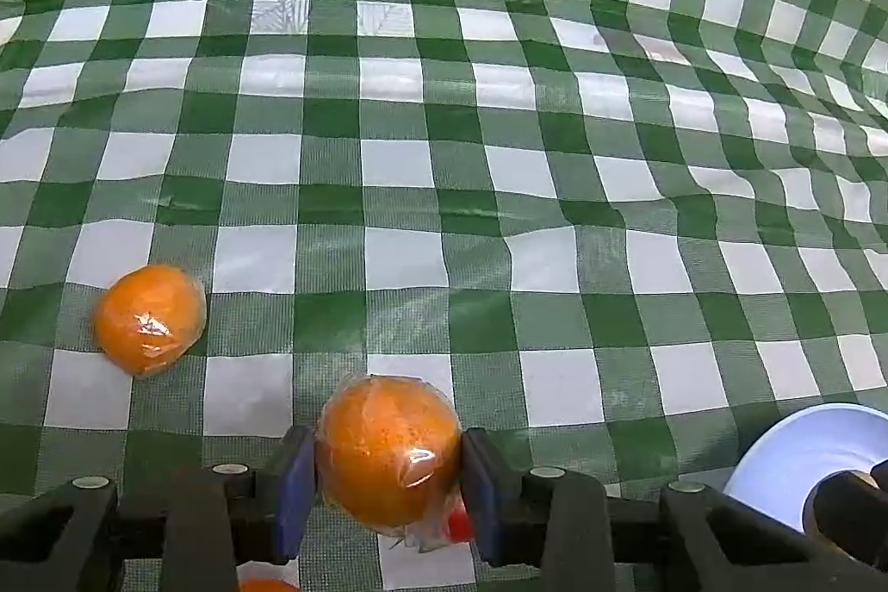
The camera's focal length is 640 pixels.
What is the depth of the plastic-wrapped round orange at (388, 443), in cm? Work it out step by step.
True size ≈ 3.4 cm
Endpoints: (386, 531), (390, 377)
Size in the image = √((390 − 386)² + (531 − 377)²) = 154 px
Distance from the camera = focal length × true size / size in the image = 640 × 3.4 / 154 = 14.1 cm
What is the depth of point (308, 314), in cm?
24.1
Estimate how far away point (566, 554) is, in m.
0.074
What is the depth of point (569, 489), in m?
0.095
